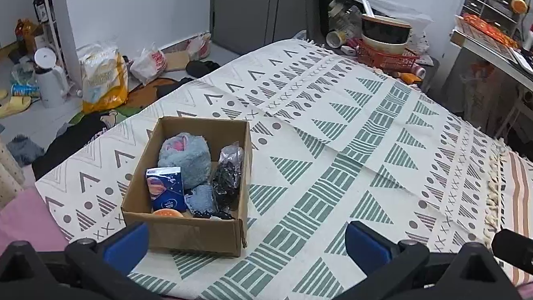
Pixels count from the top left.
[INFO] the cardboard box at (223, 237) breadth (meters): 0.16
[INFO] direct distance the patterned cloth at (348, 143)–the small blue plush at (185, 151) (meters): 0.32
